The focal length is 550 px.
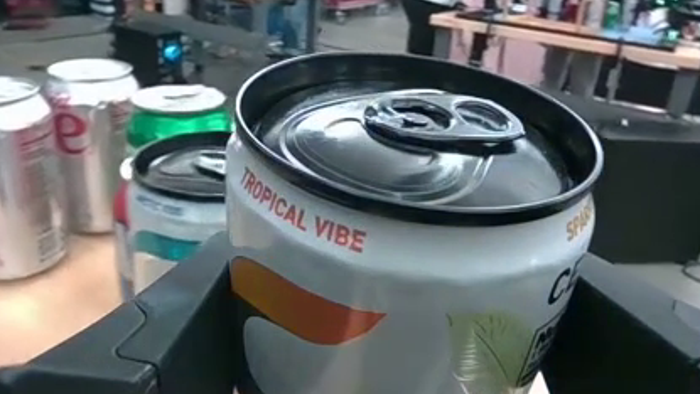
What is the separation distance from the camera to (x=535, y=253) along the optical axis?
6.9 cm

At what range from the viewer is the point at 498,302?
6.9 cm

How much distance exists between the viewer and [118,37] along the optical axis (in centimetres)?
344.3

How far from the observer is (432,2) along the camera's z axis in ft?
9.059

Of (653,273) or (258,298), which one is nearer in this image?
(258,298)

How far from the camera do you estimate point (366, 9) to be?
250.71 inches

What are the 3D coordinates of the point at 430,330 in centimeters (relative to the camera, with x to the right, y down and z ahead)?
(1.0, 1.6, 6.9)

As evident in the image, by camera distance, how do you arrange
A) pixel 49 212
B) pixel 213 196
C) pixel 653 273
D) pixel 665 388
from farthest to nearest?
1. pixel 653 273
2. pixel 49 212
3. pixel 213 196
4. pixel 665 388

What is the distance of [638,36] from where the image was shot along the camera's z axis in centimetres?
243.1

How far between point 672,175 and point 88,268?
2.259 m

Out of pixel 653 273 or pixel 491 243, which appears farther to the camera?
pixel 653 273

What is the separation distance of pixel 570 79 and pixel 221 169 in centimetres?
282.3

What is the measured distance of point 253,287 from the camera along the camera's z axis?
7.7 centimetres

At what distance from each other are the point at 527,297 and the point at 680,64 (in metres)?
2.583

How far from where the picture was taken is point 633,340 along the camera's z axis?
7.2 cm

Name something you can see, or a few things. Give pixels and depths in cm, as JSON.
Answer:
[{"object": "white can", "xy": [402, 273], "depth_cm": 6.5}]

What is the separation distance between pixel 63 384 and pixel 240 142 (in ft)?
0.131

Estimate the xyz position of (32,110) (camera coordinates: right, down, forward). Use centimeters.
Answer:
(-19.1, -5.2, 32.4)
